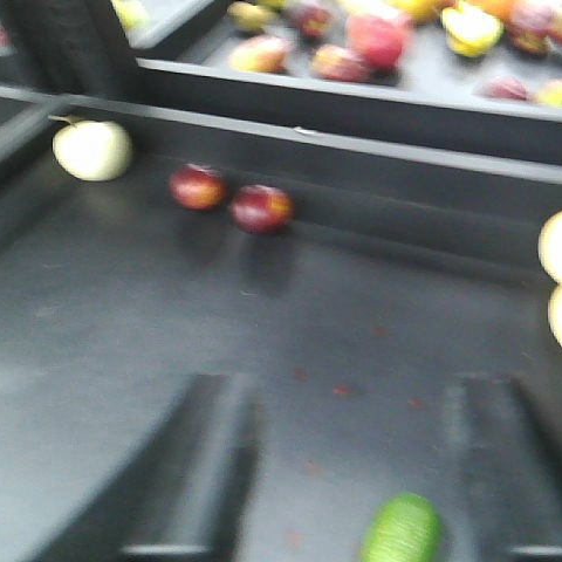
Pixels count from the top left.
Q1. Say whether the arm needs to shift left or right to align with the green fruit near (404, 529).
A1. right

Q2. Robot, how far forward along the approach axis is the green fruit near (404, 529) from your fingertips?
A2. 222 mm

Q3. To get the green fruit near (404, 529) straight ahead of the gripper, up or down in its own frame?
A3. down

